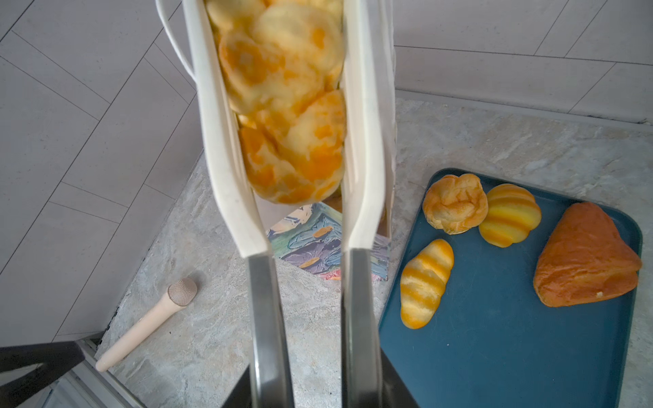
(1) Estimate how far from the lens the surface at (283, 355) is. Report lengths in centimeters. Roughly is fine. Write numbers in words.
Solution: Six centimetres.
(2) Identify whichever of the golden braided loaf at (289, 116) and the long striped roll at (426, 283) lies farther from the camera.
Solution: The long striped roll.
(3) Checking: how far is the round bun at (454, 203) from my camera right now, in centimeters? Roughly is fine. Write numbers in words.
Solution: Thirty-four centimetres.
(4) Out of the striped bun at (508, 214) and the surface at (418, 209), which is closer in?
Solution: The striped bun at (508, 214).
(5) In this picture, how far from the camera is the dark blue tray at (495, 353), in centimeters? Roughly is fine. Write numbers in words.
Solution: Thirty-one centimetres.
